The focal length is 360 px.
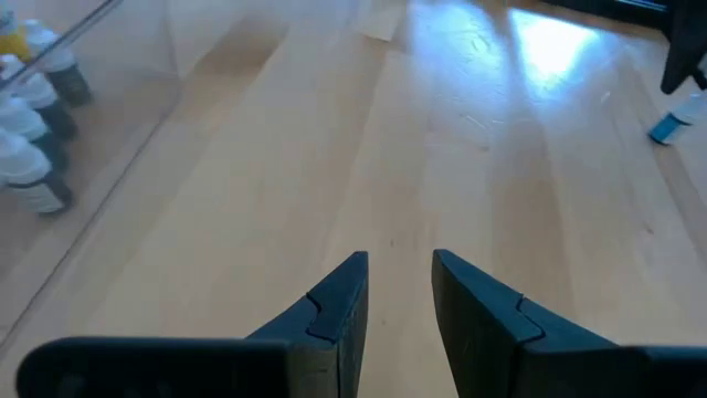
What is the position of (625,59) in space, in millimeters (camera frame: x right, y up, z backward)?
(295, 158, -388)

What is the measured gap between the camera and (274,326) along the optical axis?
62 millimetres

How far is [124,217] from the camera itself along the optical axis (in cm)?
19.9

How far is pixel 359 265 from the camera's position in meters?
0.092

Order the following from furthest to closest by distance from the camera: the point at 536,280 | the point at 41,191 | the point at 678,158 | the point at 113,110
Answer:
the point at 678,158
the point at 113,110
the point at 536,280
the point at 41,191

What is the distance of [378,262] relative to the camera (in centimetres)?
19.8

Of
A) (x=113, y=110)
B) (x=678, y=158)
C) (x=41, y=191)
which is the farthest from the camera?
(x=678, y=158)

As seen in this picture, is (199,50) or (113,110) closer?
(113,110)

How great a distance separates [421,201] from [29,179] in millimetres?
203

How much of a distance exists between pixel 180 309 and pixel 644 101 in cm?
42.6

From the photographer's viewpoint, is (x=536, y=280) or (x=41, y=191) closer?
(x=41, y=191)

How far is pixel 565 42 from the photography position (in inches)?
15.39

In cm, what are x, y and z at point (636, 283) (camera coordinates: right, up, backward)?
(16.7, -4.8, -21.1)

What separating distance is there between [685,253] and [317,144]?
0.252 m

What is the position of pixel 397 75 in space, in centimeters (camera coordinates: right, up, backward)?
(3.5, 10.9, -30.7)

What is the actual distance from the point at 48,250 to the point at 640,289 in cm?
33.0

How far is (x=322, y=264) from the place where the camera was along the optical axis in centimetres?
19.4

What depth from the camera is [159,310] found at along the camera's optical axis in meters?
0.173

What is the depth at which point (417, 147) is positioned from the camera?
0.257m

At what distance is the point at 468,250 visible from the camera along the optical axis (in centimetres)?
21.0

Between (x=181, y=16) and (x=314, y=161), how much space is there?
208 millimetres

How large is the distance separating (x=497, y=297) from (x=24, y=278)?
0.711 ft

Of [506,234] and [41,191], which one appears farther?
[506,234]
